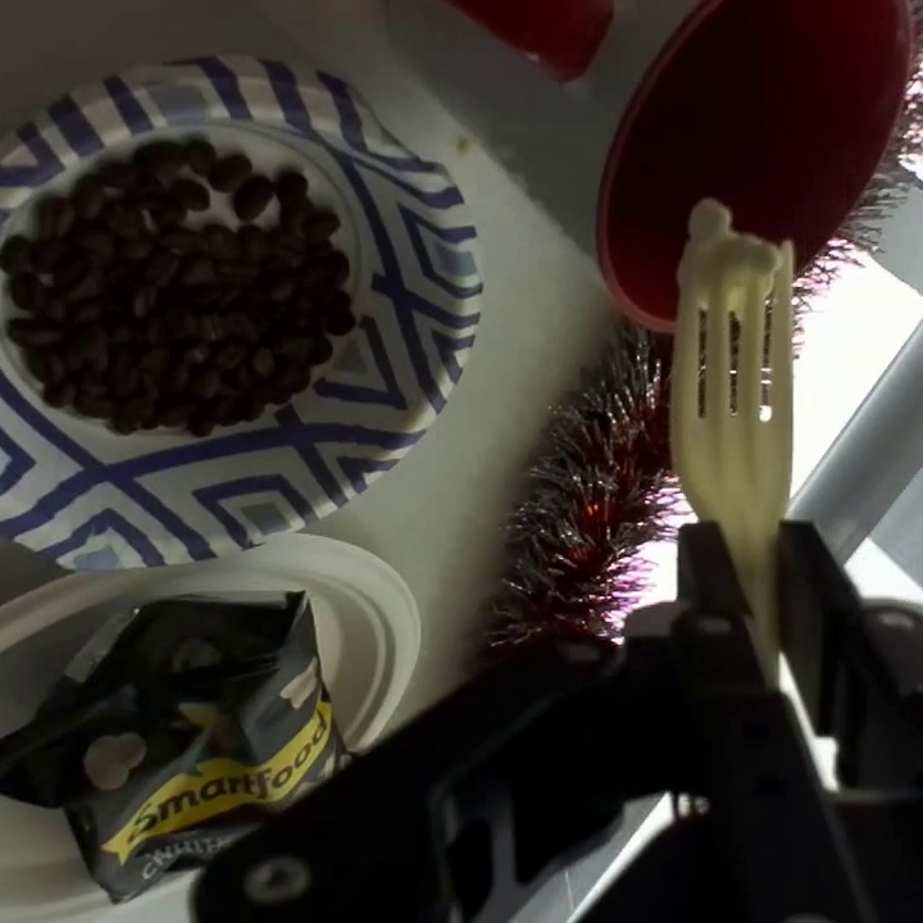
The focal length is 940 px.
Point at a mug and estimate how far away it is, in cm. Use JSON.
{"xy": [753, 142], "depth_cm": 23.9}
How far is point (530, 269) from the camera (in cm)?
34.2
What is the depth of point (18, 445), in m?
0.237
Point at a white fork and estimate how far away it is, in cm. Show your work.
Location: (731, 424)
Edge pixels: (670, 443), (792, 444)
Apparent size = sqrt((792 - 670)^2 + (444 - 443)^2) = 122 px
Real size: about 2.3 cm
Distance = focal length * real size / apparent size = 940 * 2.3 / 122 = 17.7 cm
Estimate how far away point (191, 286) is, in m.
0.257
